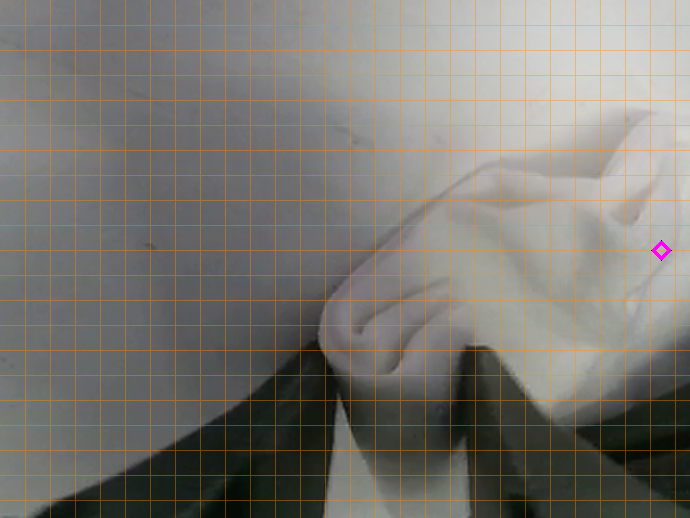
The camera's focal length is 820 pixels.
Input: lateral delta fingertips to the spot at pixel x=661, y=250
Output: 0.052 metres right
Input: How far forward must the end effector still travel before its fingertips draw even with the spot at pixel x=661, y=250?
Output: 0.025 metres
